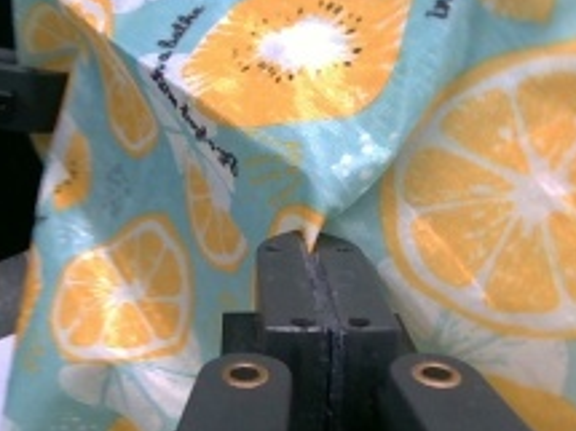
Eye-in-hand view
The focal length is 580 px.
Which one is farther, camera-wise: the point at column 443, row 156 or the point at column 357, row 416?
The point at column 443, row 156.

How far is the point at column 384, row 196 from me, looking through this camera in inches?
5.2 inches.

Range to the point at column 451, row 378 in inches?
2.8 inches.

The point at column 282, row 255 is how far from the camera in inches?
4.3 inches.

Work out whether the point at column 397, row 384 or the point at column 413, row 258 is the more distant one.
The point at column 413, row 258.

